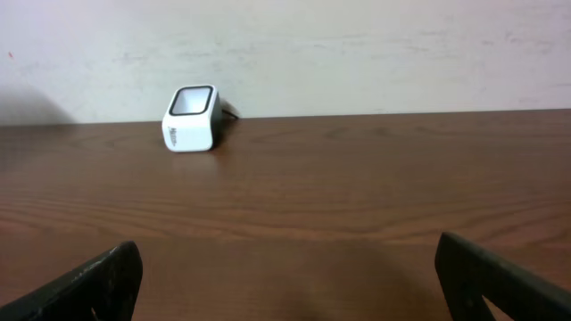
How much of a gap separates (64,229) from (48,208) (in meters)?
0.074

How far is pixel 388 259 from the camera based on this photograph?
28.9 cm

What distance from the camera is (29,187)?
1.531ft

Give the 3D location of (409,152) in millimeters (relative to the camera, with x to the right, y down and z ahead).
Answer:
(200, -10, 456)

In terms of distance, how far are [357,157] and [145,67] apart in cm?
47.2

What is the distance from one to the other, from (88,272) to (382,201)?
0.341m

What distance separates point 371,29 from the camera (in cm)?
52.0

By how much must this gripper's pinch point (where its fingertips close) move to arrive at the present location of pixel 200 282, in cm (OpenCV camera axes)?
(-8.1, 8.7, 19.1)

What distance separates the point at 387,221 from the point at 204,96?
0.382 meters

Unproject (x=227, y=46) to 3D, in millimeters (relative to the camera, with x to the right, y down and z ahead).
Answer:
(-107, -220, 565)

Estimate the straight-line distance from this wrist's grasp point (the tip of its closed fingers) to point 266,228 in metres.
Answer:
0.251

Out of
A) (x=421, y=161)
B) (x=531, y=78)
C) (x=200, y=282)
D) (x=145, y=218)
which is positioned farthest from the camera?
(x=531, y=78)

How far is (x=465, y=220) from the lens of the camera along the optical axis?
0.323m

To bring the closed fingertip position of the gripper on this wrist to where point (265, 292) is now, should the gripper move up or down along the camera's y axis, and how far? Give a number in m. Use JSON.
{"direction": "down", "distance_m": 0.090}

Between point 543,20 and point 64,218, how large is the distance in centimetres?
80.7

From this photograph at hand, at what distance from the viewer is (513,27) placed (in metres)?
0.494

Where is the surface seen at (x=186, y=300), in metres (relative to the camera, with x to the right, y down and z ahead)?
(-0.090, 0.133, 0.270)

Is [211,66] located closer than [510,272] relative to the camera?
No

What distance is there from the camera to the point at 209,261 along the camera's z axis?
1.005 feet

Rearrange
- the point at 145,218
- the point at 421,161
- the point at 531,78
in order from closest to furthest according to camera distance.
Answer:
the point at 145,218 < the point at 421,161 < the point at 531,78

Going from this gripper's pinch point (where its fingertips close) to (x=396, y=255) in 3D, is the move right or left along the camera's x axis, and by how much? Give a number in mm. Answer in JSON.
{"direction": "right", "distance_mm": 115}

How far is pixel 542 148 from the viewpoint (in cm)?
43.3

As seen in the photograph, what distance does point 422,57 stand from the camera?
0.534 m

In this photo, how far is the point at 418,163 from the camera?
0.427 meters

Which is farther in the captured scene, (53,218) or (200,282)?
(53,218)

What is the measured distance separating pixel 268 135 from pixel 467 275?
1.590ft

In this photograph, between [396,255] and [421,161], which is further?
[421,161]
